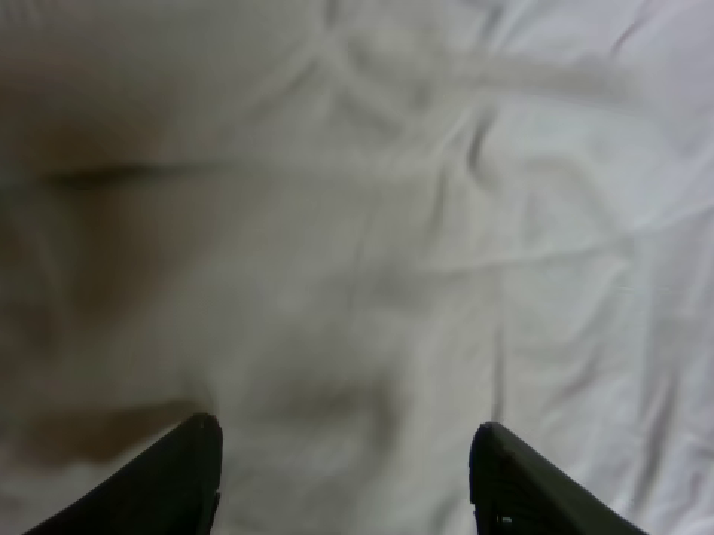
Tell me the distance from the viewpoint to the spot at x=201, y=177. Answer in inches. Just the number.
5.3
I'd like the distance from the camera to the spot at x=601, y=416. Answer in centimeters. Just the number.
19.2
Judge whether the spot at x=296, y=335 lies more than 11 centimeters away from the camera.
yep
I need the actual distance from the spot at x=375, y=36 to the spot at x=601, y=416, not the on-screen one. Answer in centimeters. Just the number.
16.4
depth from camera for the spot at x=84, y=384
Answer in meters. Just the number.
0.135
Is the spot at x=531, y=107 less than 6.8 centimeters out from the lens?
nope
